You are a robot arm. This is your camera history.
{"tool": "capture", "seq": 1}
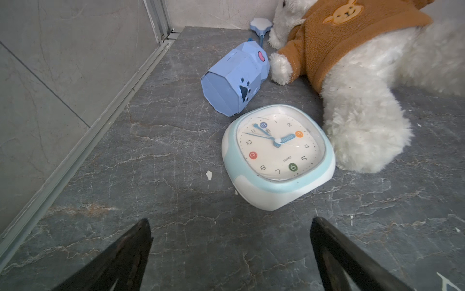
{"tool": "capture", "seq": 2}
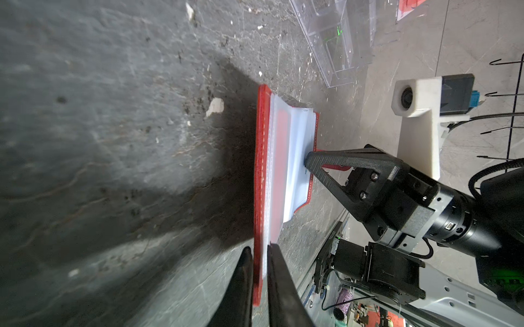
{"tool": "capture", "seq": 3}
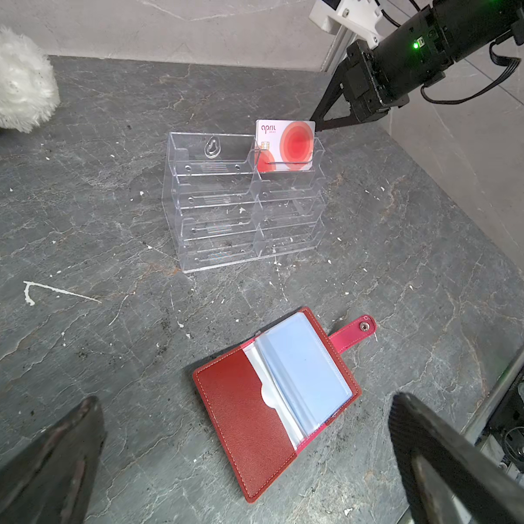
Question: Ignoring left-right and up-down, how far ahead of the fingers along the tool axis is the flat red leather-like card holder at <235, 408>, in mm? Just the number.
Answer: 114

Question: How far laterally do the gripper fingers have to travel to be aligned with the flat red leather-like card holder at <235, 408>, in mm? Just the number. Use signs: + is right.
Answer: -12

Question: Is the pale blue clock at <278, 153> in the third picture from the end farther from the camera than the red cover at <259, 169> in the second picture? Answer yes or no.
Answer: Yes

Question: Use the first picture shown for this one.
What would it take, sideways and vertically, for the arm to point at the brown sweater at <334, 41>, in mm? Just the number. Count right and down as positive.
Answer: 123, -97

